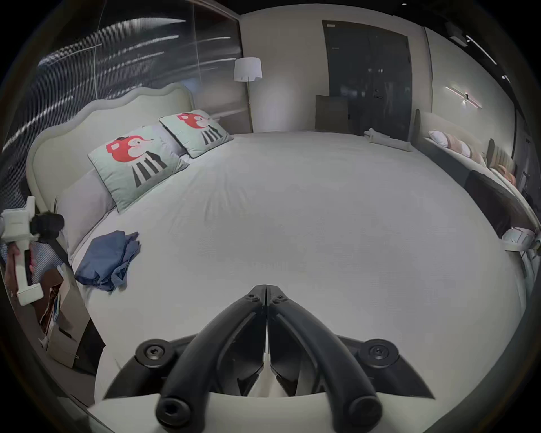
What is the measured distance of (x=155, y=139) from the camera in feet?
2.04

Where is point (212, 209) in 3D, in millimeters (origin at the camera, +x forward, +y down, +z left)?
(392, -19, 148)

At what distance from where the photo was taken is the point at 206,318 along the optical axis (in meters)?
0.19

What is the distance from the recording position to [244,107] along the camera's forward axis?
2.25m

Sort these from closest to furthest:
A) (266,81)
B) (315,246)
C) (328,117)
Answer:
(315,246) < (328,117) < (266,81)

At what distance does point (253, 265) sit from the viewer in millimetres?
254

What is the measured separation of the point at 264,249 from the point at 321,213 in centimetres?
15.2

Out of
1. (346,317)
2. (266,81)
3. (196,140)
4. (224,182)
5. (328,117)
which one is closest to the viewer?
(346,317)

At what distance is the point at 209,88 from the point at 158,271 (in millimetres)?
2099

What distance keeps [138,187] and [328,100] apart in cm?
191.4

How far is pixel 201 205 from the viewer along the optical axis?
41.5 centimetres

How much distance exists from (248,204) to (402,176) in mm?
558

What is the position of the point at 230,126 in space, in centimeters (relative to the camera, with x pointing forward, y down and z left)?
(203.0, -131.1, 57.0)

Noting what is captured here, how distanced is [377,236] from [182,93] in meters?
1.76

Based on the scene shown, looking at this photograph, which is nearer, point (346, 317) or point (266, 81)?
point (346, 317)

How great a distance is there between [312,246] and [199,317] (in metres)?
0.22

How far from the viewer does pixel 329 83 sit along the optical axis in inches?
71.12

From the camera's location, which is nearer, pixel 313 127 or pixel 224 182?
pixel 224 182

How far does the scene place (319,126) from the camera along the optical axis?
5.170 ft

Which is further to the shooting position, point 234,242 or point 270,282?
point 234,242

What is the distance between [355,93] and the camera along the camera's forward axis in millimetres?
1782

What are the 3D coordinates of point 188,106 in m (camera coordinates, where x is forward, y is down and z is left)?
(1.160, -1.058, 0.780)

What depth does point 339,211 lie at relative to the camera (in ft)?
1.10
